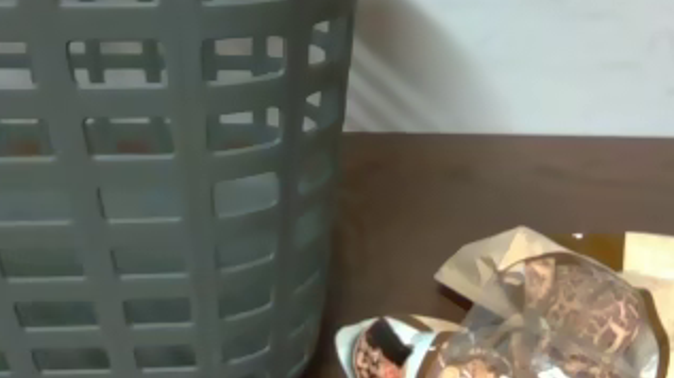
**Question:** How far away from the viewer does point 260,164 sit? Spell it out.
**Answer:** two hundred fourteen millimetres

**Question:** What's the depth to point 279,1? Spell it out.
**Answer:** one hundred eighty-six millimetres

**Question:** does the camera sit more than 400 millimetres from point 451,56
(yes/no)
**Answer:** yes

